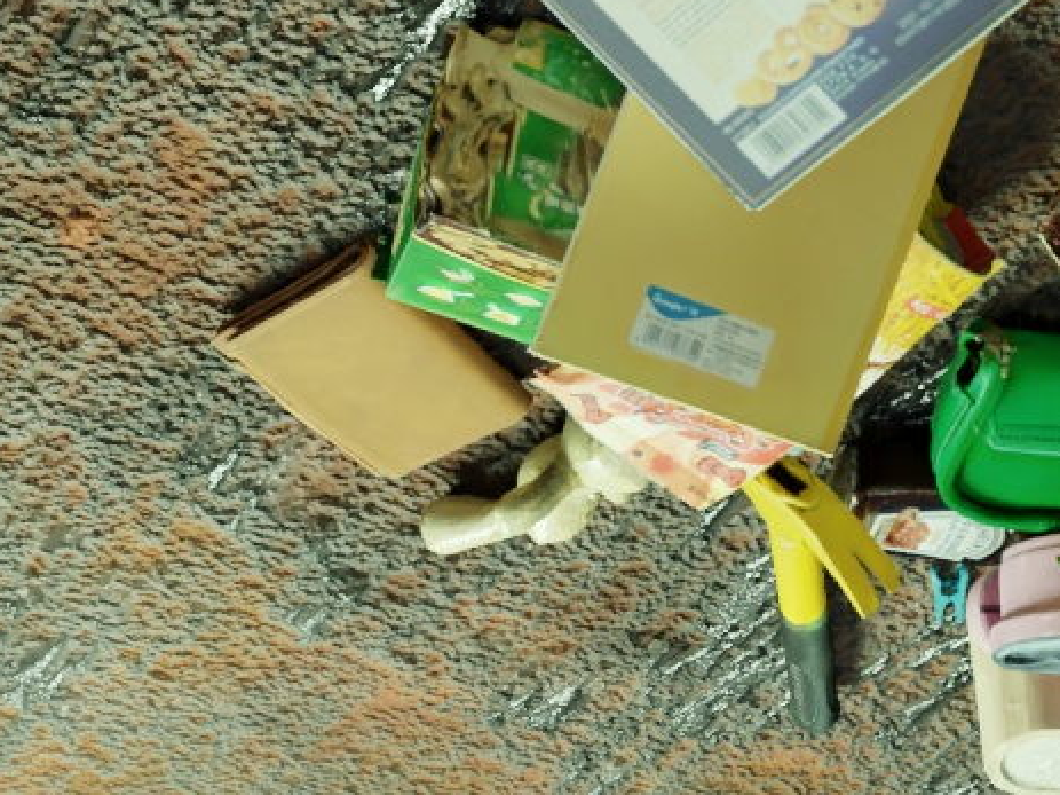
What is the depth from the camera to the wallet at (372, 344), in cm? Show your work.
Edge pixels: (214, 339), (529, 406)
Real size across the line of sight ≈ 16.2 cm
Apparent size = √((529 − 214)² + (406 − 339)²) = 322 px
Focal length ≈ 2100 px
Depth = focal length × real size ÷ apparent size = 2100 × 16.2 ÷ 322 = 105.7 cm
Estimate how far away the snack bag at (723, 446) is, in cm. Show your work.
Edge pixels: (584, 432), (995, 252)
Real size across the line of sight ≈ 21.1 cm
Apparent size = √((995 − 584)² + (432 − 252)²) = 449 px
Depth = focal length × real size ÷ apparent size = 2100 × 21.1 ÷ 449 = 98.7 cm
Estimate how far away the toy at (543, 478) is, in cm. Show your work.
Edge pixels: (439, 554), (611, 449)
Real size across the line of sight ≈ 10.7 cm
Apparent size = √((611 − 439)² + (554 − 449)²) = 202 px
Depth = focal length × real size ÷ apparent size = 2100 × 10.7 ÷ 202 = 111.2 cm
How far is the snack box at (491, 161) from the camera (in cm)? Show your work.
Edge pixels: (551, 25), (452, 320)
Real size across the line of sight ≈ 13.7 cm
Apparent size = √((551 − 452)² + (320 − 25)²) = 311 px
Depth = focal length × real size ÷ apparent size = 2100 × 13.7 ÷ 311 = 92.5 cm
